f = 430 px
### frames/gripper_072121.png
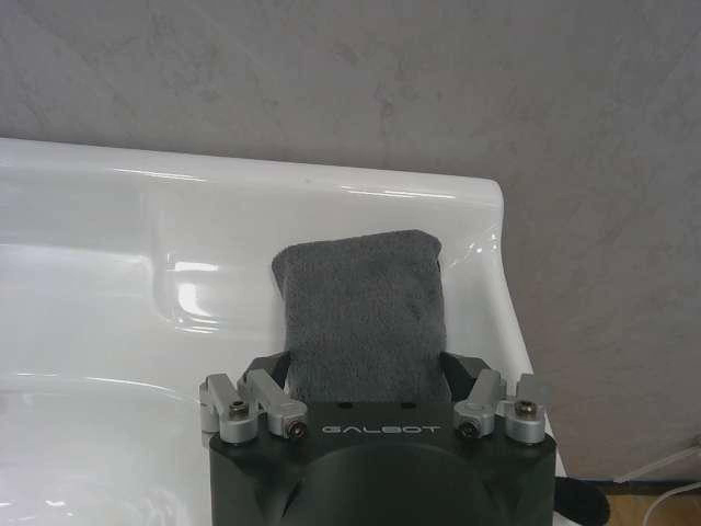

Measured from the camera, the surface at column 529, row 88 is 0.24 metres away.
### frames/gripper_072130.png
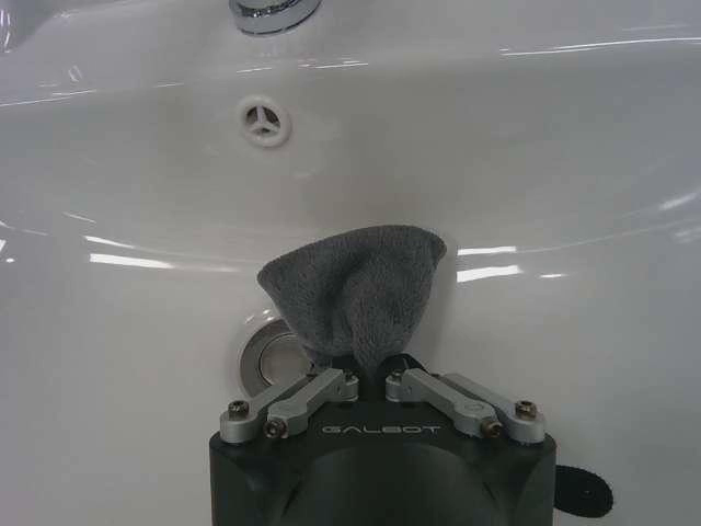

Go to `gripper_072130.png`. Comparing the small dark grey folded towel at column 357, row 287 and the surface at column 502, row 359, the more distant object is the surface at column 502, row 359.
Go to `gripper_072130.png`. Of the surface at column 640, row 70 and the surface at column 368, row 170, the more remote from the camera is the surface at column 368, row 170.
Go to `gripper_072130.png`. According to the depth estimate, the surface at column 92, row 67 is 0.24 metres from the camera.
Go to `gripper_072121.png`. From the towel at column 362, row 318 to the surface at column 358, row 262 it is 0.03 metres.
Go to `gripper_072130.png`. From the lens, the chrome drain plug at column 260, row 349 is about 0.27 metres away.
